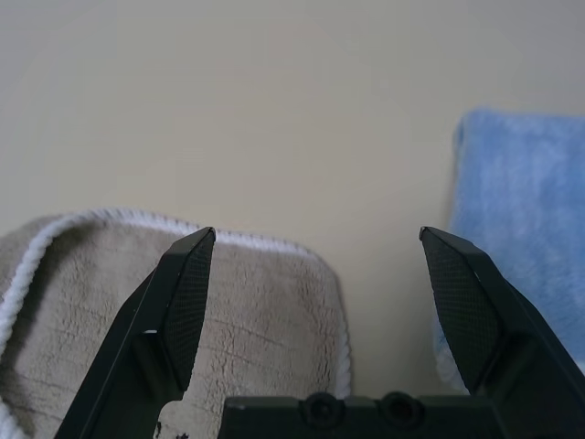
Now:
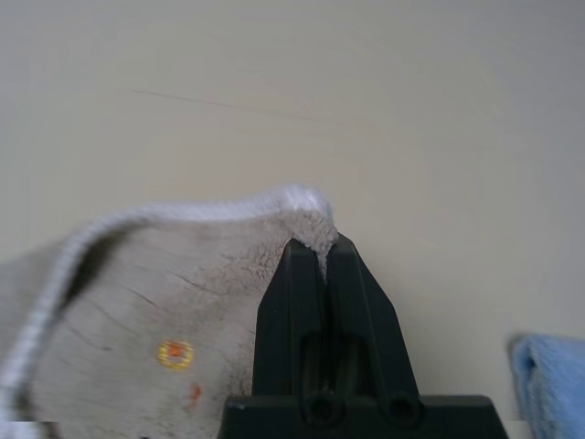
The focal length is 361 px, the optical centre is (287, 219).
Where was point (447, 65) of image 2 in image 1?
out of view
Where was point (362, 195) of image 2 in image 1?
[323, 29]
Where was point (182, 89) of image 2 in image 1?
out of view
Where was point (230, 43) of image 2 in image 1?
out of view
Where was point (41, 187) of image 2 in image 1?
[54, 31]
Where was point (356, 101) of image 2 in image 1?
out of view
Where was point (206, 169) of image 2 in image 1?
[186, 14]
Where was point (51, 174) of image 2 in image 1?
[60, 21]
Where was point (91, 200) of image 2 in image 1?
[93, 40]
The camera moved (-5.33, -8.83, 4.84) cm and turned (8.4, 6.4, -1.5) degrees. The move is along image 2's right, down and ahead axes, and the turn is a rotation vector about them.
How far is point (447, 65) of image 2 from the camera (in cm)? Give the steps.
In image 1: out of view, so can't triangulate
Estimated depth ≈ 33.1 cm
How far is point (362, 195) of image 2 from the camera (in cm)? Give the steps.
In image 1: (323, 29)
Lens distortion: small
Corrected for the turn = (323, 29) rotated by (-8.4, -6.4, 1.5) degrees = (285, 93)
Shift in y = 93 - 195 = -102 px
Pixels from centre = 93 - 219 = -126 px
Depth = (focal length * move down - pixels from centre * move ahead) / shift = (361 * (-8.83) - (-126) * 4.84) / (-102) = (-3187.63 - (-609.84)) / (-102) = -2577.79 / (-102) = 25.3 cm
